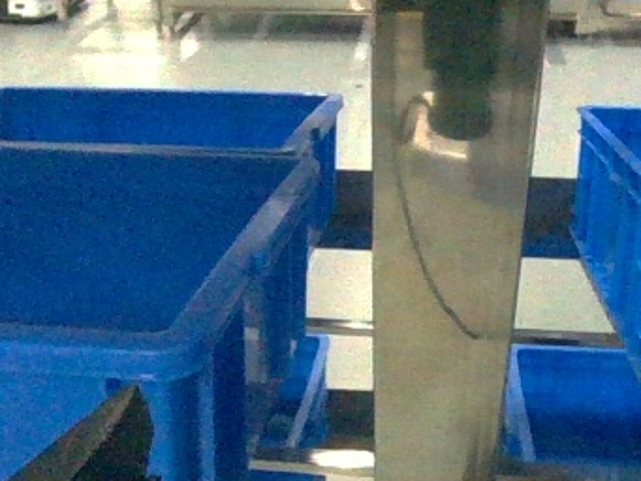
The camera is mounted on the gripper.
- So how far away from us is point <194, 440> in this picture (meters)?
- approximately 0.399m
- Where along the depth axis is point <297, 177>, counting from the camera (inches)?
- approximately 23.6in
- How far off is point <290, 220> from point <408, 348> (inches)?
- approximately 12.6in
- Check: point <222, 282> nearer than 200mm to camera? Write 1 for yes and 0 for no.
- 0
